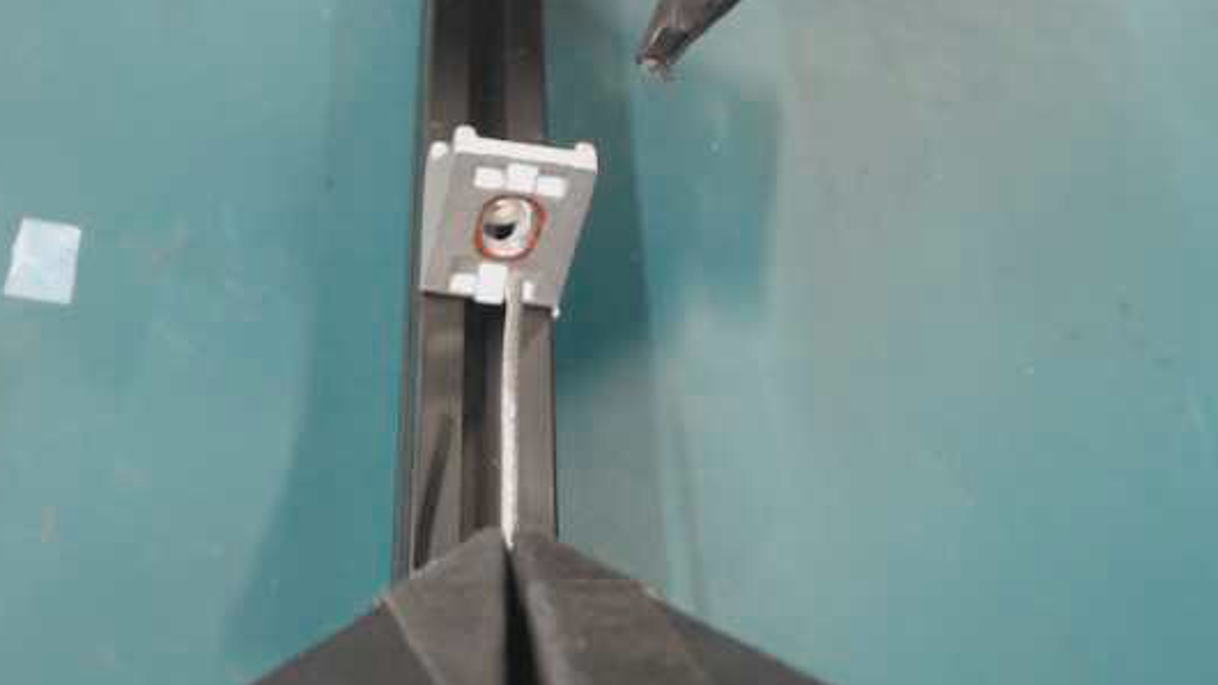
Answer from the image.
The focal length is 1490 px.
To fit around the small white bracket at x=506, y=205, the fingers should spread 2.2 centimeters.
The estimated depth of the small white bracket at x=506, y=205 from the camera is 20.0 centimeters.
